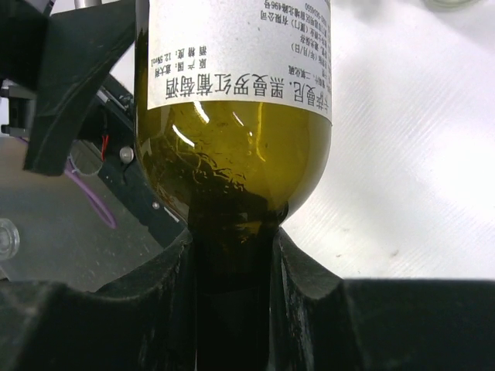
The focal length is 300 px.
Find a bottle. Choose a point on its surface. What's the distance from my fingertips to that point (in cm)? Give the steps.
Where the fingertips would meet: pixel (237, 227), depth: about 14.9 cm
Bottle: pixel (233, 92), depth: about 8.7 cm
Forward = object depth - fingertip depth = 8.7 - 14.9 = -6.2 cm
Right of the fingertips: about 0.1 cm
Down from the fingertips: about -4.7 cm
Straight-line distance = sqrt(forward^2 + right^2 + down^2) = sqrt((-6.2)^2 + 0.1^2 + (-4.7)^2) = 7.8 cm
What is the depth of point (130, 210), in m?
0.53
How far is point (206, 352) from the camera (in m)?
0.11
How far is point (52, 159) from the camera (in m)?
0.18
